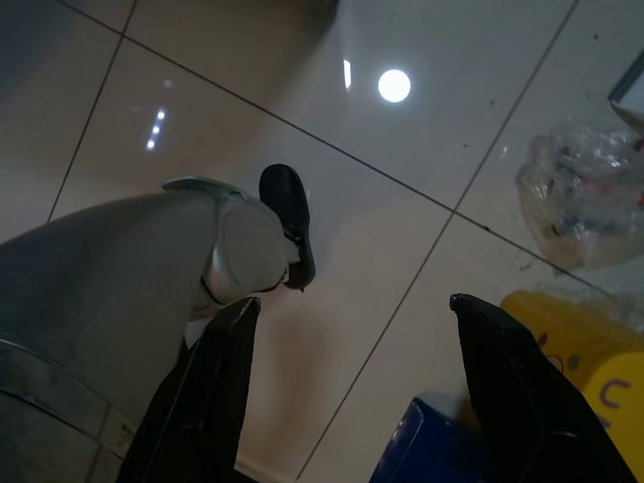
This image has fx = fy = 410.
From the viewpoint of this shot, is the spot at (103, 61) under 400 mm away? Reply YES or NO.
NO
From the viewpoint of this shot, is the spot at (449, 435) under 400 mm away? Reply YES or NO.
NO
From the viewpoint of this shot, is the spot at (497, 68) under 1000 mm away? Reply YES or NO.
YES
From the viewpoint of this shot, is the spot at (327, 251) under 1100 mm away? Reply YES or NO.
YES
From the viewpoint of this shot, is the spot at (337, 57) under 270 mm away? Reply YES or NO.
NO
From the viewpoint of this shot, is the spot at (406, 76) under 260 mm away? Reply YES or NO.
NO
